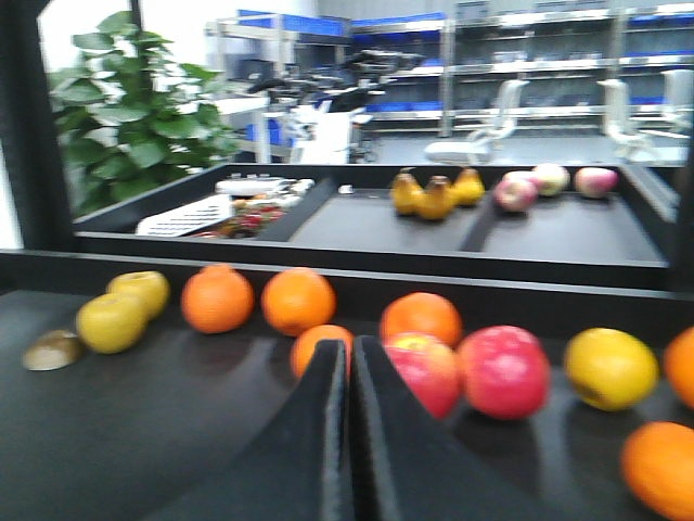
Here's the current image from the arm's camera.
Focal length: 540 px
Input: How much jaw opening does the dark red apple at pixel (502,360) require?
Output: 87 mm.
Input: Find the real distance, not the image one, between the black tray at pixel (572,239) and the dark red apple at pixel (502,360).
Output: 641 mm.
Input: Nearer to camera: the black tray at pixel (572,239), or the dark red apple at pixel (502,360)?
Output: The dark red apple.
